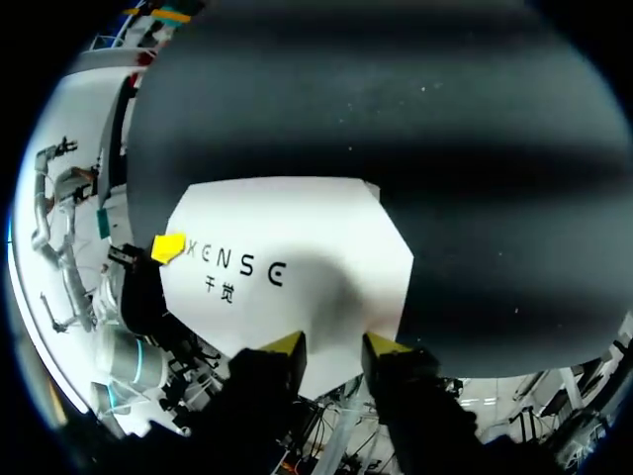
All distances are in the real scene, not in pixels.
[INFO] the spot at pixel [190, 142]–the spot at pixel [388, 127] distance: 27 centimetres
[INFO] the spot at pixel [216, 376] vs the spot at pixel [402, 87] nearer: The spot at pixel [402, 87]
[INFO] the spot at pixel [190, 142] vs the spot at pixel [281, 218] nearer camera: The spot at pixel [281, 218]
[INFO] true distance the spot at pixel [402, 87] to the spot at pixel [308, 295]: 17 centimetres
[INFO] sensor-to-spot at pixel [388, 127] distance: 13 centimetres
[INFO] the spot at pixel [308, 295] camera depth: 13 centimetres
